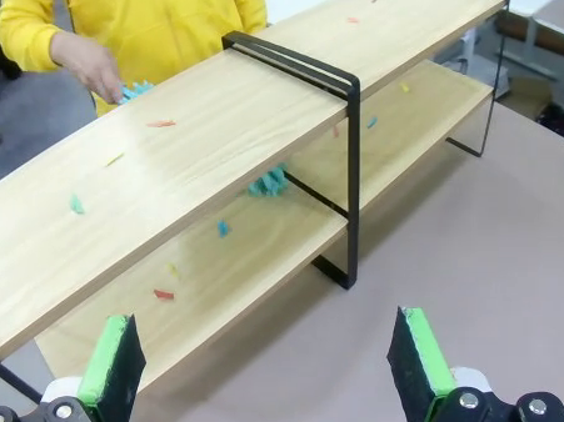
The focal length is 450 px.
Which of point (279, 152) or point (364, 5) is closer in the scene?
point (279, 152)

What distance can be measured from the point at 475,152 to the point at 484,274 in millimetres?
293

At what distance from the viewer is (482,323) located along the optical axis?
0.622 m

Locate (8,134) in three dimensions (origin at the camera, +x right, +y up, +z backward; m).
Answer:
(-1.660, 0.466, -2.382)

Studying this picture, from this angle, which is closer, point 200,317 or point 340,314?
point 200,317

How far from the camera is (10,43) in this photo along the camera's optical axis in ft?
1.947

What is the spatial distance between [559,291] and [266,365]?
481 mm

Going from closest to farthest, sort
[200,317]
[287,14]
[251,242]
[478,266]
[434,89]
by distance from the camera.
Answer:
[200,317] < [251,242] < [478,266] < [434,89] < [287,14]

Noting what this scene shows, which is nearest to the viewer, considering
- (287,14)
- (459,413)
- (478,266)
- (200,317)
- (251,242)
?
(459,413)

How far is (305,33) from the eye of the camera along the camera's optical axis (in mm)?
559

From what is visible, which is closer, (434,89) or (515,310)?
(515,310)

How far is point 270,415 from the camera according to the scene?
1.868 ft

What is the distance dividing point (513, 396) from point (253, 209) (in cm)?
45.2

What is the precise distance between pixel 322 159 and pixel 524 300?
0.391m

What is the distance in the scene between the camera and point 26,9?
1.935 ft

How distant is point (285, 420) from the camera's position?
0.563 metres

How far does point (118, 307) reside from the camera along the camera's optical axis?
1.714 ft

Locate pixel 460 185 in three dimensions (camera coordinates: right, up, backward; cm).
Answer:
(33.8, 4.7, -81.1)

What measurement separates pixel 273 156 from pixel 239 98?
9.9 centimetres

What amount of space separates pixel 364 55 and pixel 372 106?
0.761 ft

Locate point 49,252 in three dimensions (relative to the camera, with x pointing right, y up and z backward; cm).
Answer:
(-19.8, -3.7, -35.2)

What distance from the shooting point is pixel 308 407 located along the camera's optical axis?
0.573m

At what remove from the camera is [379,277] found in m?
0.700
